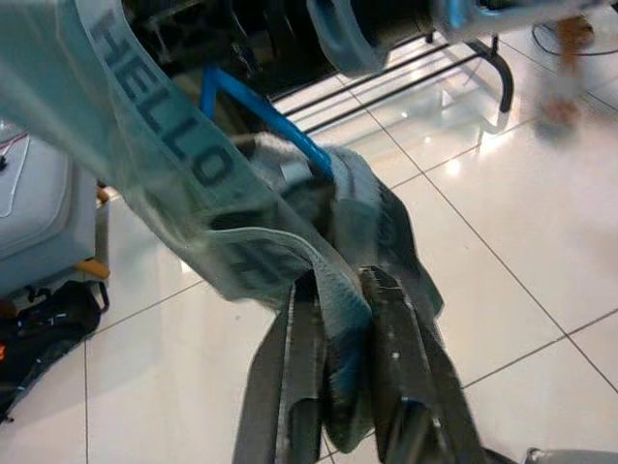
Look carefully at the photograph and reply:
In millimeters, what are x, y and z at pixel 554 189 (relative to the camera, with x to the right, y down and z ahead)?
(604, -105, 957)

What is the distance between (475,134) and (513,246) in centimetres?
37.5

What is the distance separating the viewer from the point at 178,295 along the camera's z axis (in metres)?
1.067

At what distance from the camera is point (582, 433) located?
0.698 meters

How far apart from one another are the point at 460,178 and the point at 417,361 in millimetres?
1065

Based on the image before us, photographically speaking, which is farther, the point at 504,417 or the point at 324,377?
the point at 504,417

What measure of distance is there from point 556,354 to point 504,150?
0.546 metres

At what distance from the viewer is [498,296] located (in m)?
0.860

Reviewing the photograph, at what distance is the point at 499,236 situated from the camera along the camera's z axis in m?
0.931

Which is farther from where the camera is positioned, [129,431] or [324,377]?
[129,431]

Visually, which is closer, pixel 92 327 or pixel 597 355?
pixel 597 355

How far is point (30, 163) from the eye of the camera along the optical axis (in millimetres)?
1019

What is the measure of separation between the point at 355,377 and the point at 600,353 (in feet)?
2.985

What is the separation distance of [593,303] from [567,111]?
564 mm

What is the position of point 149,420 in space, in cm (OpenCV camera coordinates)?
(-36.4, 43.2, 89.8)

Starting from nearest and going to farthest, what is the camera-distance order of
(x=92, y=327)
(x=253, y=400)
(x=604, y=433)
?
(x=253, y=400), (x=604, y=433), (x=92, y=327)

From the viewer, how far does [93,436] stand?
90.6 cm

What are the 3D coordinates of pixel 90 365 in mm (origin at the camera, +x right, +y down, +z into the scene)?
(-563, 345, 1013)

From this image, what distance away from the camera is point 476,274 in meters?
0.899

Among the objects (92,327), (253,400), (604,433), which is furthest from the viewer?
(92,327)

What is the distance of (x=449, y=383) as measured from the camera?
66 millimetres

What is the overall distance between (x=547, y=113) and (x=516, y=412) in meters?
0.804

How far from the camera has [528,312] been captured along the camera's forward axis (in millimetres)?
830
